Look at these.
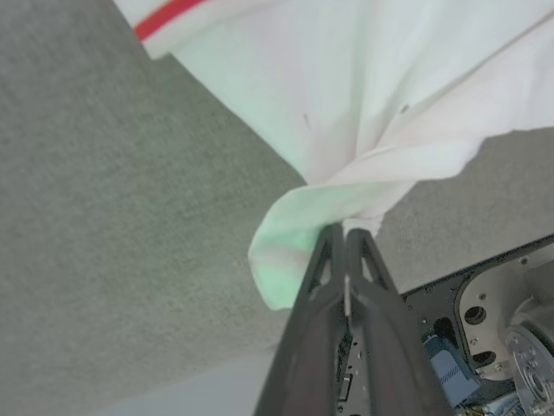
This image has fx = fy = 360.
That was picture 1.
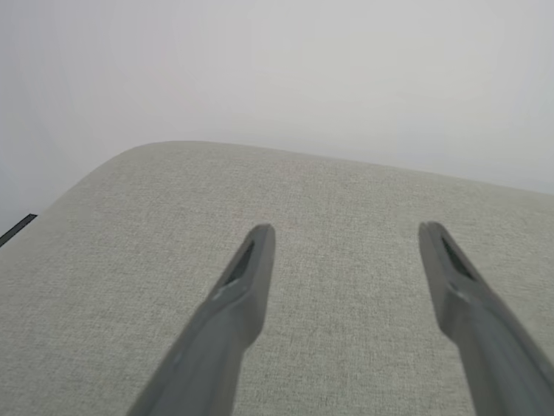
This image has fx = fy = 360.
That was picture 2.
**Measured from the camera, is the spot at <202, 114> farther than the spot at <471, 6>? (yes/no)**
yes

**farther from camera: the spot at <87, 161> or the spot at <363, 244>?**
the spot at <87, 161>

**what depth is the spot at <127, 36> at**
approx. 22.4in

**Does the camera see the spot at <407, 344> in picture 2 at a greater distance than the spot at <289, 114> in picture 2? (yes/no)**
no

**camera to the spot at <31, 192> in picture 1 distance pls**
approx. 5.7in

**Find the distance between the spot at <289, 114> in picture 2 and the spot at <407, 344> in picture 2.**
approx. 17.2in

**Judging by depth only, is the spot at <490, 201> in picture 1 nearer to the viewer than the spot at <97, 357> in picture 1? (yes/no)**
yes

